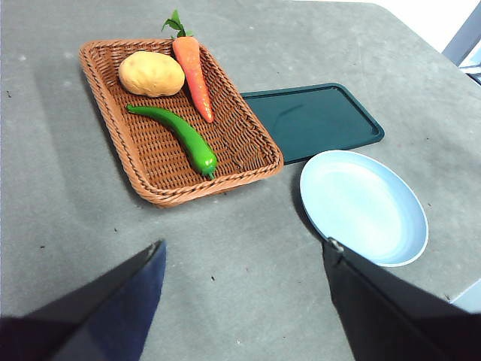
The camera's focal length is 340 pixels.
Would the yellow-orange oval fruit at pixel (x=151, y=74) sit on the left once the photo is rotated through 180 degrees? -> no
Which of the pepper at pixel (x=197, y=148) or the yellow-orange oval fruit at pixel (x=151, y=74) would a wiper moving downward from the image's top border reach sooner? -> the yellow-orange oval fruit
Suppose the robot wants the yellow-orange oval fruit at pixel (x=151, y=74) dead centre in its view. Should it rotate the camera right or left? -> left
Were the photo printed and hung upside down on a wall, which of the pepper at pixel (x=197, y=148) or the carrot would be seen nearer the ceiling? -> the pepper
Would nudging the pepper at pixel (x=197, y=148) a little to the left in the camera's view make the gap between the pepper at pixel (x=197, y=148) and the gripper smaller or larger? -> larger
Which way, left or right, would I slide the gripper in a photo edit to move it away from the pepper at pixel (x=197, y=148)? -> right
